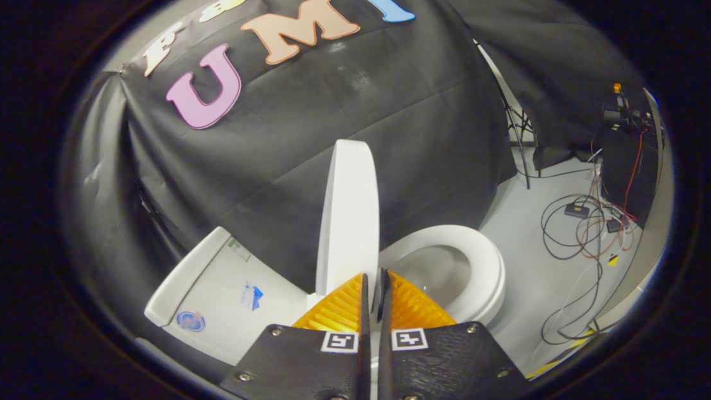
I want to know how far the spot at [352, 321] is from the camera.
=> Roughly 9 cm.
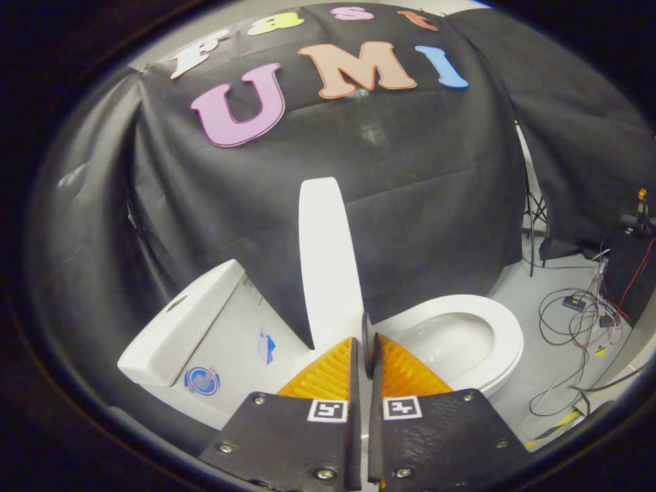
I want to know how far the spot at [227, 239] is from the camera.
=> Roughly 70 cm.
